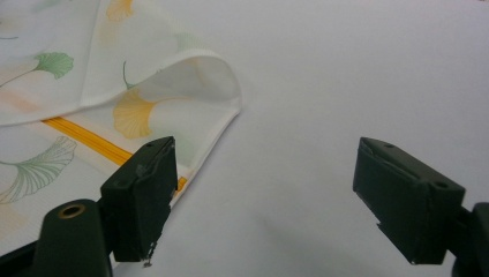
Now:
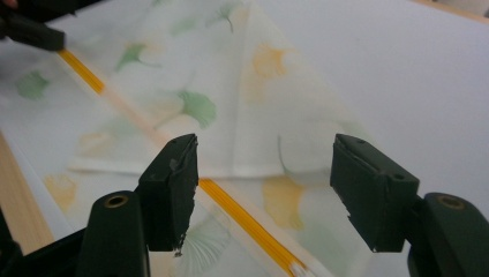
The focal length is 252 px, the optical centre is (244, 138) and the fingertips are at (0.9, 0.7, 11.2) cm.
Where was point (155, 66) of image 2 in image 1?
[11, 38]
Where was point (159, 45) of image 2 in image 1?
[19, 21]
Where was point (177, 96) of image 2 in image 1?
[32, 58]
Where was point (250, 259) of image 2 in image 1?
[93, 168]
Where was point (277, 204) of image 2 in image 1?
[127, 122]
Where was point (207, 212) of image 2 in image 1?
[51, 143]
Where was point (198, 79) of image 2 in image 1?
[58, 41]
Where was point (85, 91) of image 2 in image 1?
out of view
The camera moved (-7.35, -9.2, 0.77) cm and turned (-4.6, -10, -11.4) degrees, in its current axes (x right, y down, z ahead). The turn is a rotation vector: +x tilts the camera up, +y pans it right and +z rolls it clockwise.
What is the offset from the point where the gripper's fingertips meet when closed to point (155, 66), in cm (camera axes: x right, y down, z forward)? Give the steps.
In image 1: (11, 38)
Lens distortion: small
With the camera's turn undone = (11, 38) rotated by (4.6, 10, 11.4) degrees = (97, -9)
Disparity in y = -9 - 66 = -75 px
Pixels from centre = -9 - 138 = -147 px
Depth = (focal length * move down - pixels from centre * move ahead) / disparity = (252 * (-9.2) - (-147) * 0.77) / (-75) = (-2318.4 - (-113.19)) / (-75) = -2205.21 / (-75) = 29.4 cm
Right of the camera = (x - centre x) * depth / focal length = (155 - 244) * 29.4 / 252 = -10.4 cm
Down from the camera = (y - centre y) * depth / focal length = (66 - 138) * 29.4 / 252 = -8.4 cm
Offset = (right, down, depth) - fingertips = (-10.4, -8.4, 29.4) - (0.9, 0.7, 11.2) = (-11.3, -9.1, 18.2) cm
Would the fingertips close on that exact spot? no
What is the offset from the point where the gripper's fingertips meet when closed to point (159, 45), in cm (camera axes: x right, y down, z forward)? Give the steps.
In image 1: (19, 21)
Lens distortion: small
With the camera's turn undone = (19, 21) rotated by (4.6, 10, 11.4) degrees = (106, -24)
Disparity in y = -24 - 45 = -69 px
Pixels from centre = -24 - 138 = -162 px
Depth = (focal length * move down - pixels from centre * move ahead) / disparity = (252 * (-9.2) - (-162) * 0.77) / (-69) = (-2318.4 - (-124.74)) / (-69) = -2193.66 / (-69) = 31.8 cm
Right of the camera = (x - centre x) * depth / focal length = (159 - 244) * 31.8 / 252 = -10.7 cm
Down from the camera = (y - centre y) * depth / focal length = (45 - 138) * 31.8 / 252 = -11.7 cm
Offset = (right, down, depth) - fingertips = (-10.7, -11.7, 31.8) - (0.9, 0.7, 11.2) = (-11.6, -12.4, 20.6) cm
Would the fingertips close on that exact spot? no
